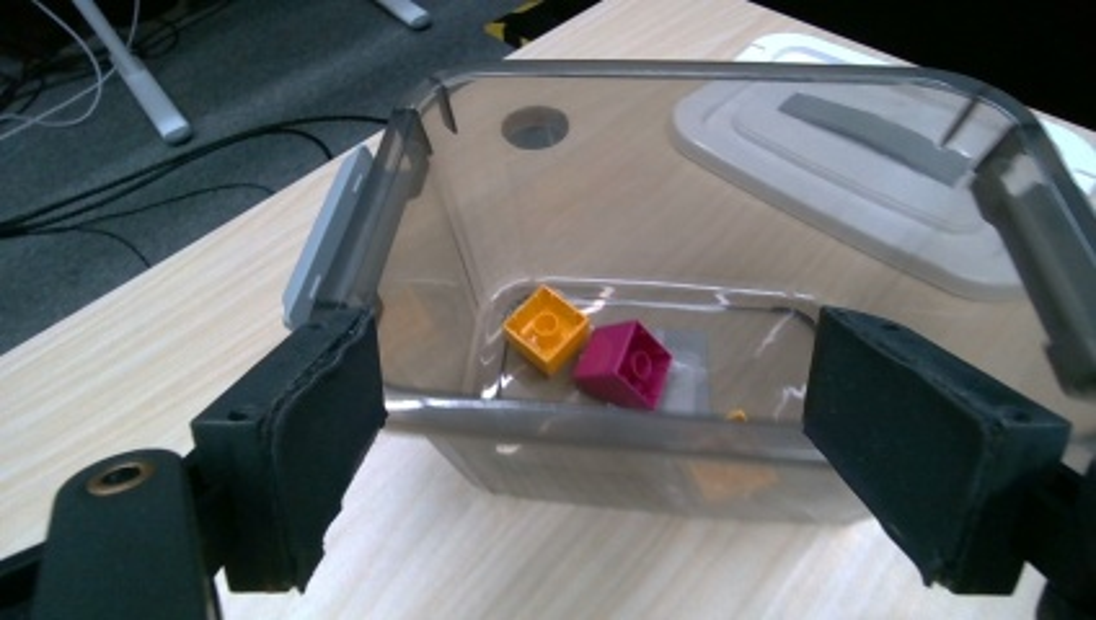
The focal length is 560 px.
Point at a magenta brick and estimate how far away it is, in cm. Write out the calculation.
Pixel: (626, 362)
Edge pixels: (583, 348), (666, 376)
Size in pixels = sqrt((666 - 583)^2 + (376 - 348)^2) = 88 px
Actual size: about 4.4 cm
Distance from the camera = focal length * actual size / size in pixels = 560 * 4.4 / 88 = 28.0 cm
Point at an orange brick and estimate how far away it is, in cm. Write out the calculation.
Pixel: (551, 326)
Edge pixels: (522, 304), (573, 355)
Size in pixels = sqrt((573 - 522)^2 + (355 - 304)^2) = 72 px
Actual size: about 3.7 cm
Distance from the camera = focal length * actual size / size in pixels = 560 * 3.7 / 72 = 28.8 cm
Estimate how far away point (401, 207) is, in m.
0.217
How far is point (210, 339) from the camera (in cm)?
32.0
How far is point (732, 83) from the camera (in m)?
0.226
